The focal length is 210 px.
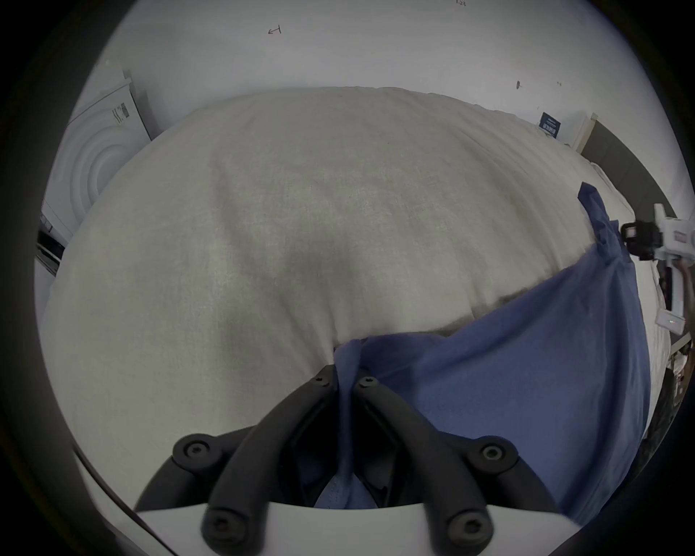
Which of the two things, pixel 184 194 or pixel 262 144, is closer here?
pixel 184 194

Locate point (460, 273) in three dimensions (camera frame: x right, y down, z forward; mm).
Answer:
(73, -3, 120)

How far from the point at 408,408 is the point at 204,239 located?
0.170 meters

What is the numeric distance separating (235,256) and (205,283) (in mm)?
27

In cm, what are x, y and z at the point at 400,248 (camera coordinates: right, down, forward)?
(3.4, -2.0, 12.8)

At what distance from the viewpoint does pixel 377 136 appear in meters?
0.211

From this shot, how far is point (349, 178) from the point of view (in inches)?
6.39

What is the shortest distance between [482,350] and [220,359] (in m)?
0.150

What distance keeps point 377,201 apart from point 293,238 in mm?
69

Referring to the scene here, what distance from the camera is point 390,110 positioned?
0.927 feet

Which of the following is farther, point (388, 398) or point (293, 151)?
point (293, 151)

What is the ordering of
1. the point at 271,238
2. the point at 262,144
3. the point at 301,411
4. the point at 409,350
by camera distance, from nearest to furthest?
the point at 301,411
the point at 409,350
the point at 271,238
the point at 262,144

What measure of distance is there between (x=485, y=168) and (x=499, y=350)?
21.4 cm

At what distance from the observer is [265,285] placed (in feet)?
0.376

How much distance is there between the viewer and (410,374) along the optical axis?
0.321 feet

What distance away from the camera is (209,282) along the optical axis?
0.377 ft

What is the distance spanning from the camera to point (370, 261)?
0.403ft

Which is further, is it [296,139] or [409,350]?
[296,139]

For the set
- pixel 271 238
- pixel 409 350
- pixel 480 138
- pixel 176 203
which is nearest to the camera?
pixel 409 350

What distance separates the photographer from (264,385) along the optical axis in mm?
89

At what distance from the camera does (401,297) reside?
0.368 feet

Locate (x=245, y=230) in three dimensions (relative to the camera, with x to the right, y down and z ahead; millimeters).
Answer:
(-74, -35, 135)

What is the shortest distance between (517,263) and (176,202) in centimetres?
32.5
